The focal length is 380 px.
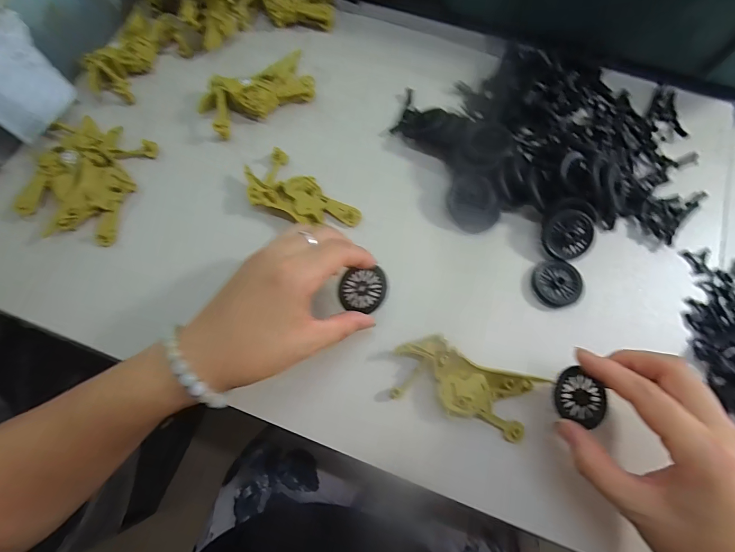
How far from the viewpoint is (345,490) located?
40.9cm

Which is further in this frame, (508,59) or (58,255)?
(508,59)

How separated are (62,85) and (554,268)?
439mm

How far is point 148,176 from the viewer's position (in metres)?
0.321

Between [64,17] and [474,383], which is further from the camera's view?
[64,17]

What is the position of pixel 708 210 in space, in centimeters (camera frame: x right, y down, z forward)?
(27.6, -5.3, 30.5)

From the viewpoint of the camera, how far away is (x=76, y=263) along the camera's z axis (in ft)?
0.987

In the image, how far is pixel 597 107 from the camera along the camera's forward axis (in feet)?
1.064

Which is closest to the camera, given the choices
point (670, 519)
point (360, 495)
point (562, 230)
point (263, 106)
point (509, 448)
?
point (670, 519)

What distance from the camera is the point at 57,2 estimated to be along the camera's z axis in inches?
12.13

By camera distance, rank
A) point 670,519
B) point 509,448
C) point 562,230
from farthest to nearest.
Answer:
point 562,230
point 509,448
point 670,519

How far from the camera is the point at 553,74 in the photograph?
318 millimetres

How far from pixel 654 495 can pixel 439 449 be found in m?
0.118

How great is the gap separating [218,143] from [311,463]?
0.345 metres

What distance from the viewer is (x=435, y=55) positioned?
0.362 m

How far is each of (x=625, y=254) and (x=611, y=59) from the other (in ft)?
0.615

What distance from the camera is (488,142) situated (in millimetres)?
296

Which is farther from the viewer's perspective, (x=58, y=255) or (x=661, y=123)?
(x=661, y=123)

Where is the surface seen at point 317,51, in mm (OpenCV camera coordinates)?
(-48, -214, 358)

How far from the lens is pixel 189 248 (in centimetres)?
30.9

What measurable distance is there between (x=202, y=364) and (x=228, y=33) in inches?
12.78

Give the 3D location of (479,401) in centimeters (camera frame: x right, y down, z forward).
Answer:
(7.6, 8.6, 25.7)

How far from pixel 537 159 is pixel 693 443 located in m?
0.226
